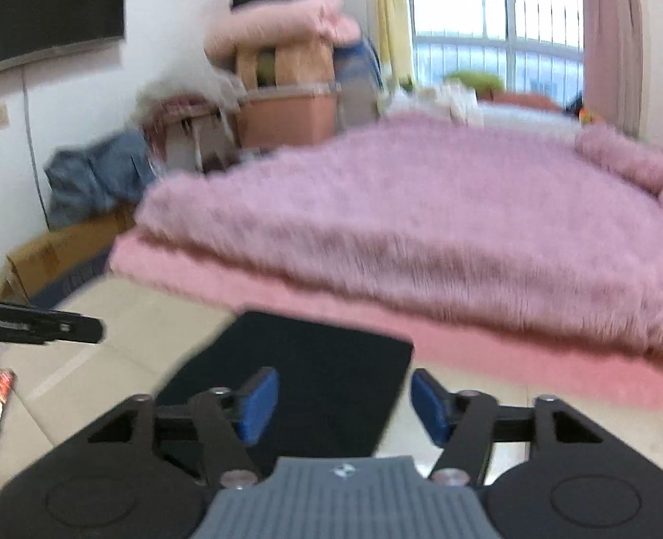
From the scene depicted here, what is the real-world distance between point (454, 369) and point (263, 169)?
0.75m

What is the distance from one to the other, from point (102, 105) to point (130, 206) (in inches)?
20.57

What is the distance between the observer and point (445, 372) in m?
0.40

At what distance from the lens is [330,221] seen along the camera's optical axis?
1.734 ft

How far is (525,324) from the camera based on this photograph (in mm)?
408

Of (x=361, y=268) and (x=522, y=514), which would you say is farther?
(x=361, y=268)

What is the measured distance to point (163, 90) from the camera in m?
1.33

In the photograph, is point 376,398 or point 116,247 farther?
point 116,247

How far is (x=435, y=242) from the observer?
1.535ft

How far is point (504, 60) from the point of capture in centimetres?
222.8

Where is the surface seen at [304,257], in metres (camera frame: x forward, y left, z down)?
(0.534, 0.040, -0.018)

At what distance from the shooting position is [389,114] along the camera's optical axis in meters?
1.96

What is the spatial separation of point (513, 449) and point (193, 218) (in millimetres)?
601

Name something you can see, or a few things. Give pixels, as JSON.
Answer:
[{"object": "wall TV", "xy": [51, 18]}]

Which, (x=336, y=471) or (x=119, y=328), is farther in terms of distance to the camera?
(x=119, y=328)

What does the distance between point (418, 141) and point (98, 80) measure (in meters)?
1.46

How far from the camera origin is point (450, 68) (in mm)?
2466

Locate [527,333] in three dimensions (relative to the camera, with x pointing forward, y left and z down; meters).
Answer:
(0.416, -0.255, 0.081)
